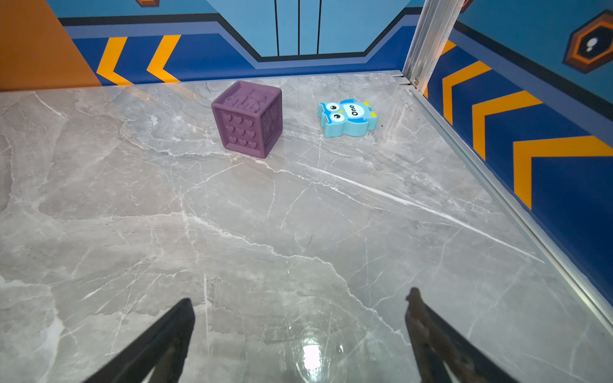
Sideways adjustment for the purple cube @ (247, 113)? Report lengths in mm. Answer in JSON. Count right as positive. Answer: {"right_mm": -54}
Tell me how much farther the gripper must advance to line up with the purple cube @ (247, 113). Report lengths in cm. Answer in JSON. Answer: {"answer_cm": 15.7}
